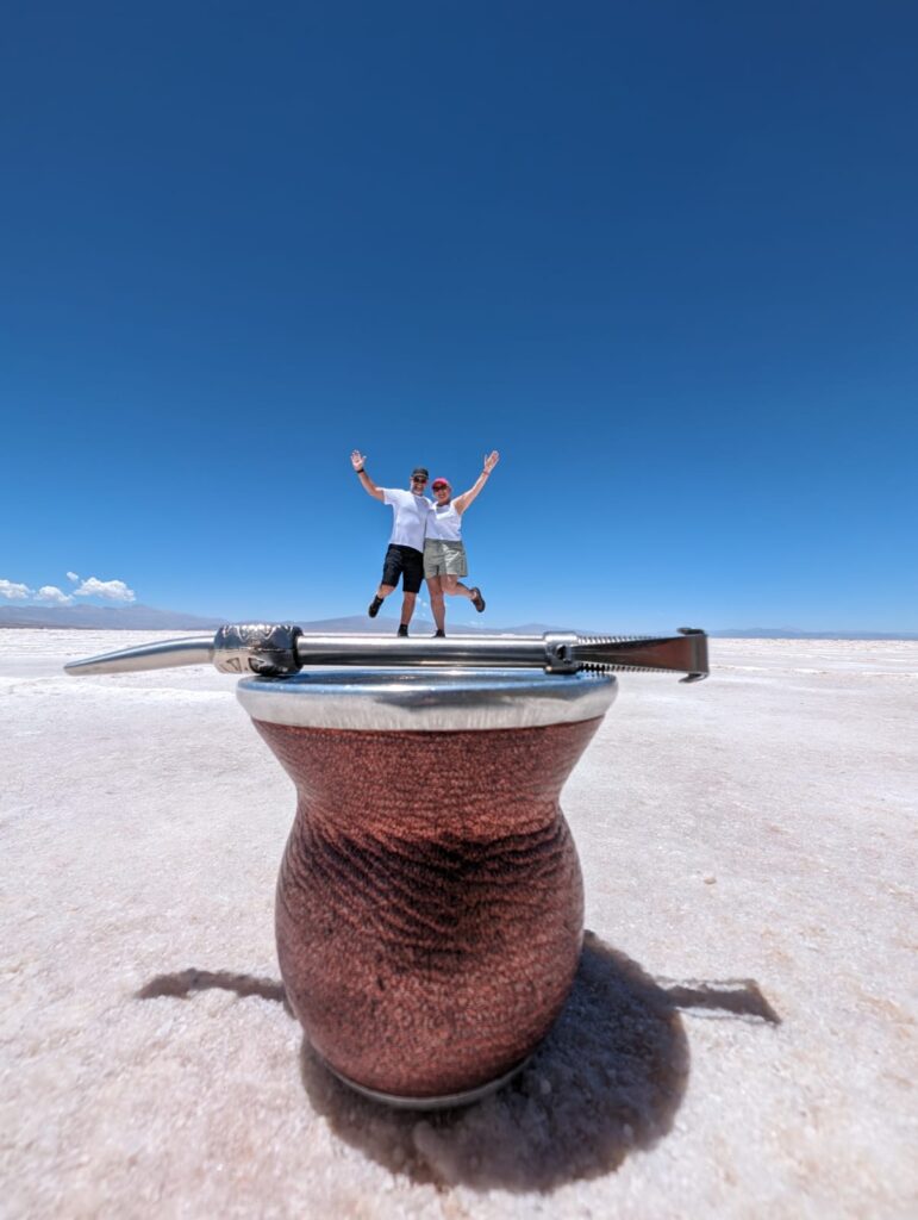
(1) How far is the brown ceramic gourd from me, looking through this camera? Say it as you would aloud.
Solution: one hundred fifty-seven millimetres
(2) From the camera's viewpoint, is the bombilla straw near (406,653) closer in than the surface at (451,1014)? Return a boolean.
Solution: false
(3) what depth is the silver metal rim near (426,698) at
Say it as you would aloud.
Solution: one hundred thirty-eight millimetres
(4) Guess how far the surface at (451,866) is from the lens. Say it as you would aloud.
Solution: one hundred fifty-seven millimetres
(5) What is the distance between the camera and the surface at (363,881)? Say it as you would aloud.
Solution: one hundred sixty-one millimetres
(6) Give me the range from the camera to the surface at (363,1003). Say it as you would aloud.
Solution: one hundred fifty-six millimetres
